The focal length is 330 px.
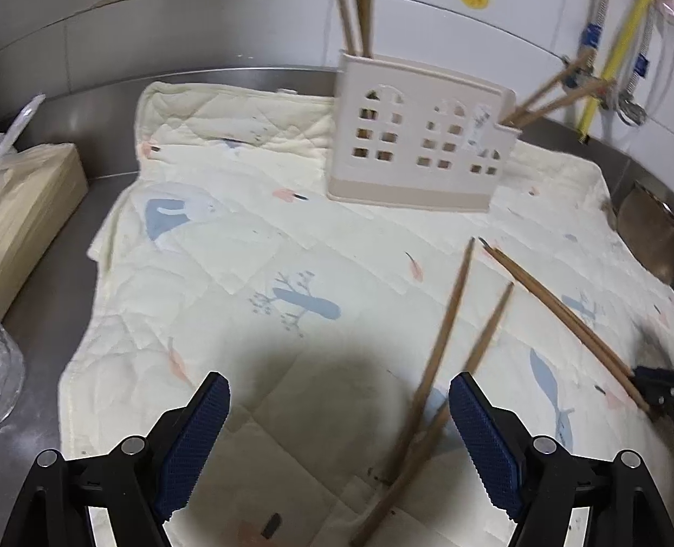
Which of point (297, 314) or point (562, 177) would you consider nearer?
point (297, 314)

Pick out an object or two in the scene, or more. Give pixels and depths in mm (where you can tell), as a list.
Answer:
- mat [229,242]: 255 mm
- wrapped beige pack [1,221]

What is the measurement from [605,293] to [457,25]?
0.368 m

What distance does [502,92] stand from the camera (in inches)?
9.76

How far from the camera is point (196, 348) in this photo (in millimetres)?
183

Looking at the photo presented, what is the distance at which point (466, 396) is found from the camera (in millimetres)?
92

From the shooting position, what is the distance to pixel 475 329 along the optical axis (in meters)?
0.223

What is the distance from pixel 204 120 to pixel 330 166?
0.149 meters

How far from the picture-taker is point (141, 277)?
0.214 metres

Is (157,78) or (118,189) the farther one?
(118,189)

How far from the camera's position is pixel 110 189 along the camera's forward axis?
0.321 meters

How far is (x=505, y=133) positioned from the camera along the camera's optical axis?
28.5 cm

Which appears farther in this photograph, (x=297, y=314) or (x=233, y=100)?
(x=233, y=100)

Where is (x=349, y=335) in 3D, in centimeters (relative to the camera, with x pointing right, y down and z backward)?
(0.8, 3.9, -20.7)

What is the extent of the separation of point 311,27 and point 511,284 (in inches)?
13.64

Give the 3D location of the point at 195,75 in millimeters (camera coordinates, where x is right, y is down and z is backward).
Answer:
(-154, -219, -296)

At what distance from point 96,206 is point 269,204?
0.204 metres

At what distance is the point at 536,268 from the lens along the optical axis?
0.951 feet
